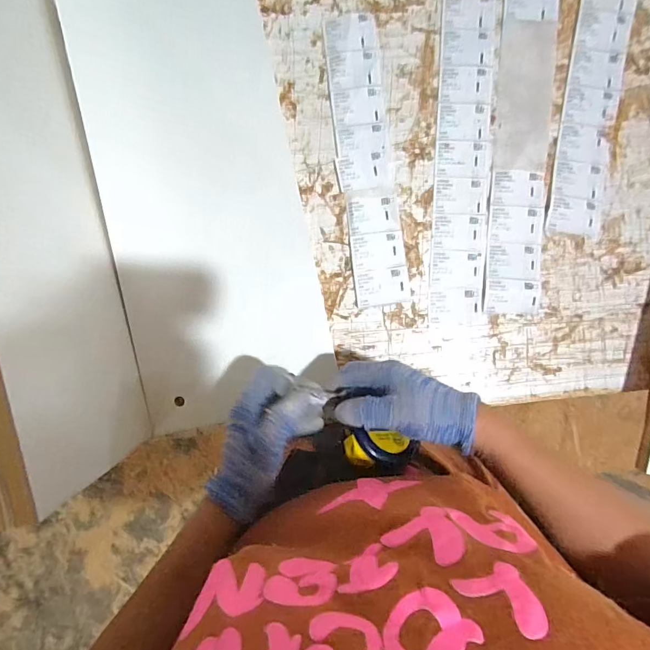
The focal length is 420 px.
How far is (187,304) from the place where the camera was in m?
0.47

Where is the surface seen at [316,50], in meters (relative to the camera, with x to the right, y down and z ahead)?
(-0.010, -0.314, 0.479)

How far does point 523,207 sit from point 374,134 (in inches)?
7.37

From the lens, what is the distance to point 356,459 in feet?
1.15

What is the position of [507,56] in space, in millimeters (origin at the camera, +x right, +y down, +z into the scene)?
(207, -304, 480)

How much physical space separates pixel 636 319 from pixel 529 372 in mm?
131

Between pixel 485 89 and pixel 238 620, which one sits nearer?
pixel 238 620

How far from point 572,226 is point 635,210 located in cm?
7.2

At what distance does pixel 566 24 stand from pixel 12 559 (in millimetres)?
1828

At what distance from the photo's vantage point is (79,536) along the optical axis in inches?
50.79

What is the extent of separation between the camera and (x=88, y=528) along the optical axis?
1.28 meters

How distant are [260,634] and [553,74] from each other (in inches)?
23.14

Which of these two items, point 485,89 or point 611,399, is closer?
point 485,89

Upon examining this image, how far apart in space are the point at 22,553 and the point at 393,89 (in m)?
1.62

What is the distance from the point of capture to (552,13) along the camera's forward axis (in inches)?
18.86

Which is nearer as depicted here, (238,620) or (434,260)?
(238,620)

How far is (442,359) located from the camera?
48.7cm

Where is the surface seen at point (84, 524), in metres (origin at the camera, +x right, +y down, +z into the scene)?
(-0.734, 0.608, 1.277)

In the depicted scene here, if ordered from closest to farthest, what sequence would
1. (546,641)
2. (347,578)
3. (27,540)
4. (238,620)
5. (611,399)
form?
(546,641) → (238,620) → (347,578) → (611,399) → (27,540)

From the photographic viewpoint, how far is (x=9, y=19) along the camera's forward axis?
1.250 feet

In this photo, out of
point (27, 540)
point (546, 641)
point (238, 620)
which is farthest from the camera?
point (27, 540)

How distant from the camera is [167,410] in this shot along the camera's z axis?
0.47m

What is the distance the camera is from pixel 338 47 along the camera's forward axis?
18.76 inches
